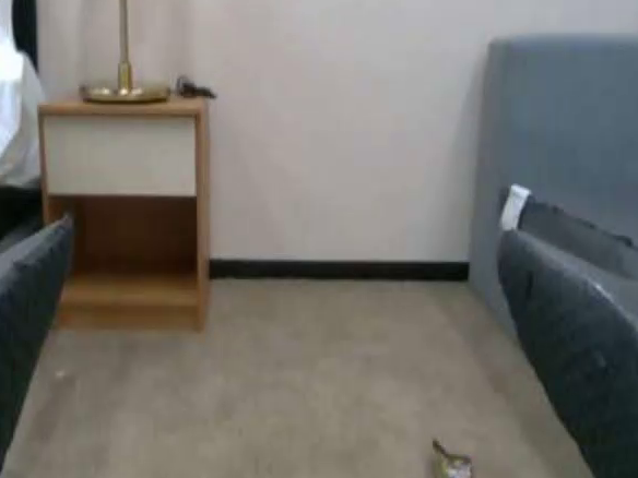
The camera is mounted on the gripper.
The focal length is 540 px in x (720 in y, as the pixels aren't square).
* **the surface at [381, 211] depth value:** 1714 mm
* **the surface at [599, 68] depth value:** 1560 mm
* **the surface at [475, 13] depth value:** 1630 mm
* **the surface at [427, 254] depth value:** 1762 mm
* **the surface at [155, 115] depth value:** 1239 mm
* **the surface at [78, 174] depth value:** 1236 mm
